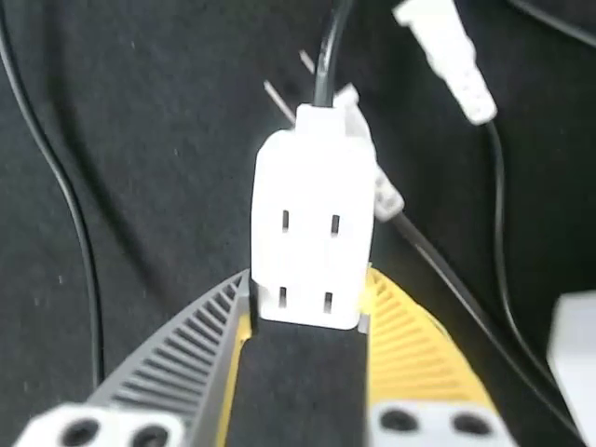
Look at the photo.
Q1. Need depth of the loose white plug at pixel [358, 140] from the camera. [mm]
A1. 104 mm

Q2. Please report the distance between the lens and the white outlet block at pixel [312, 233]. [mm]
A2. 107 mm

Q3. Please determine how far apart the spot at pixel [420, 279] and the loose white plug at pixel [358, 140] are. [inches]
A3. 2 in

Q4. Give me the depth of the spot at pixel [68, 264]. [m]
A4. 0.14 m

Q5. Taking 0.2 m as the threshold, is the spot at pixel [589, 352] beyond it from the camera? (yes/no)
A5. No

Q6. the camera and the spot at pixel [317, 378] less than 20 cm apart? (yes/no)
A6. Yes

